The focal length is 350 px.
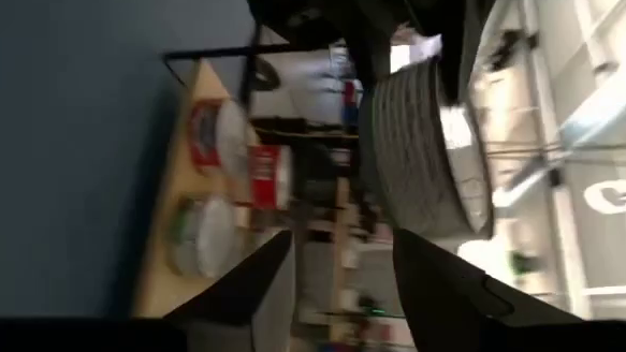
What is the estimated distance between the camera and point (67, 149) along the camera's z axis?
0.252 metres

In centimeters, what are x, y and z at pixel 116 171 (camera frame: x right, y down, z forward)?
(-17.2, -0.4, 30.2)

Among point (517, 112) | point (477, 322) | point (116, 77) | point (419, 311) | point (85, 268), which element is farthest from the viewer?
point (517, 112)

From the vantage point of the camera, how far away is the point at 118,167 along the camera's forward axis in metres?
0.305

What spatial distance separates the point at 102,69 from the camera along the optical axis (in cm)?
28.3

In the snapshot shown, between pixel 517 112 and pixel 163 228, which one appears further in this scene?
pixel 517 112

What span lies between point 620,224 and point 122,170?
2670 mm

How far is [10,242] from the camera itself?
8.40 inches

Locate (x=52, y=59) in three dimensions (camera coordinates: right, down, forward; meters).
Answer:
(-0.181, -0.081, 0.239)

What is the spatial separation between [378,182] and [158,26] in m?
0.322

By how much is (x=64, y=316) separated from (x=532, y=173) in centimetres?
293.8

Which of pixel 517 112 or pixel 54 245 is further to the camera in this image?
pixel 517 112

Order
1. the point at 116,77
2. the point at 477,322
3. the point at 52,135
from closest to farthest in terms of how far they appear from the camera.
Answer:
the point at 477,322 < the point at 52,135 < the point at 116,77

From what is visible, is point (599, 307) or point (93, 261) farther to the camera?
point (599, 307)

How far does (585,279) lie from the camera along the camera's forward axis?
7.246 ft

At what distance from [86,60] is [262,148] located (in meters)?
0.213

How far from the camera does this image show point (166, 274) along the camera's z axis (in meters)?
0.305

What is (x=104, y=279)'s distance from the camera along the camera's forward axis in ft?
0.954

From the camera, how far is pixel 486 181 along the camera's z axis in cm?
17.6

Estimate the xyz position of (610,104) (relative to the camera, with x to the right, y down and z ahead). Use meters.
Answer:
(1.750, -0.420, 2.049)

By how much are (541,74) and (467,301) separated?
2987 mm

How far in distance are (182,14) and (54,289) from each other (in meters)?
0.306

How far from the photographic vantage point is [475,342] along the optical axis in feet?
0.196
